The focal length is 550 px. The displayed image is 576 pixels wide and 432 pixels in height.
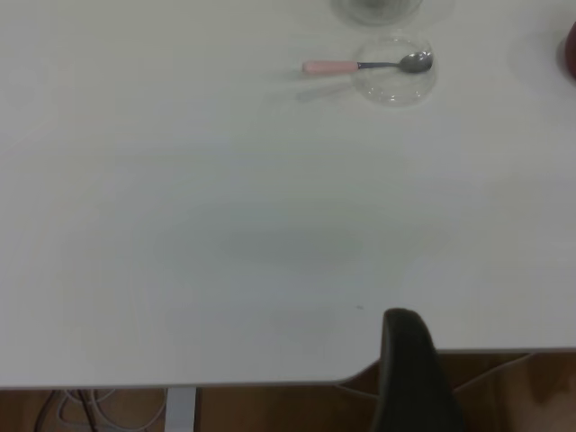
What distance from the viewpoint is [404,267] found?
1.591 feet

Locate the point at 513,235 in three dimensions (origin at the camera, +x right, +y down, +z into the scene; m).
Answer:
(0.196, 0.011, 0.497)

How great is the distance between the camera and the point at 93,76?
1.873ft

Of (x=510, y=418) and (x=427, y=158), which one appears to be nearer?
(x=427, y=158)

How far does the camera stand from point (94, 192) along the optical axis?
0.517 m

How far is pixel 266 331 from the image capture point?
46.3 centimetres

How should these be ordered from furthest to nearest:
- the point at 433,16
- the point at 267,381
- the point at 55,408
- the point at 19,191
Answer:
the point at 55,408
the point at 433,16
the point at 19,191
the point at 267,381

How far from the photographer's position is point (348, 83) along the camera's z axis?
0.567 metres

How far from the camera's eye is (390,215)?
19.90 inches

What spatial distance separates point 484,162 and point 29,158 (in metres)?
0.434

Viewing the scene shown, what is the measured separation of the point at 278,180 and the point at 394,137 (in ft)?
0.402

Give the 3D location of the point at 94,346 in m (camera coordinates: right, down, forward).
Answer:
(-0.165, 0.103, 0.458)

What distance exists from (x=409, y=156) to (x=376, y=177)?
0.040 metres

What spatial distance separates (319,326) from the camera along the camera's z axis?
1.523 ft

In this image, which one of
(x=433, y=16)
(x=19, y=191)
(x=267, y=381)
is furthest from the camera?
(x=433, y=16)

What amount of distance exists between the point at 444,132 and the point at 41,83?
408 mm

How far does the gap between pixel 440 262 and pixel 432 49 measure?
0.782 ft

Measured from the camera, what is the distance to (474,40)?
0.587 m

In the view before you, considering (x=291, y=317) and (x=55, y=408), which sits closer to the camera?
(x=291, y=317)

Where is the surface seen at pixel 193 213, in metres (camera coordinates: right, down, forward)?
(-0.093, -0.008, 0.507)

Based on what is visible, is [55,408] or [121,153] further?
[55,408]

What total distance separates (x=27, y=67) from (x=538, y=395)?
126.6 centimetres

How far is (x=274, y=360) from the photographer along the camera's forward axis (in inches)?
17.85
